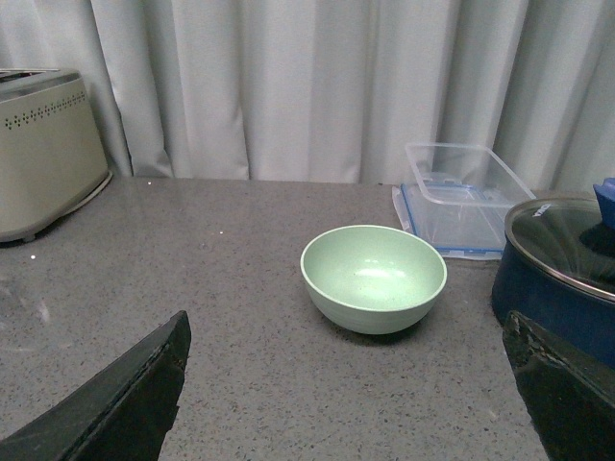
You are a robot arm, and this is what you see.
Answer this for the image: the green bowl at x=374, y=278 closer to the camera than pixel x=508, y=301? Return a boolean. false
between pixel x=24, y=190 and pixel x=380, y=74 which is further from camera pixel x=380, y=74
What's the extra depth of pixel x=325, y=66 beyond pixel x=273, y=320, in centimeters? 19.2
